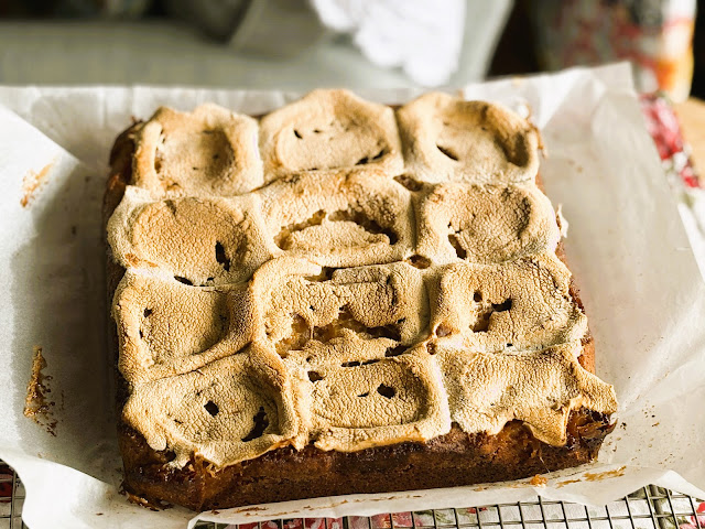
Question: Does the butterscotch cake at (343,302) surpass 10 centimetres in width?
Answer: yes

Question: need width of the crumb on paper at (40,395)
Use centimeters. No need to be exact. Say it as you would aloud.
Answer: one centimetre

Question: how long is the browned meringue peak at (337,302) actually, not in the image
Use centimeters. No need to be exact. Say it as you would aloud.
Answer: seven centimetres

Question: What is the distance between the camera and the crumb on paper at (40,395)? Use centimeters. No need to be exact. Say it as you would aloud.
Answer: fifty-six centimetres

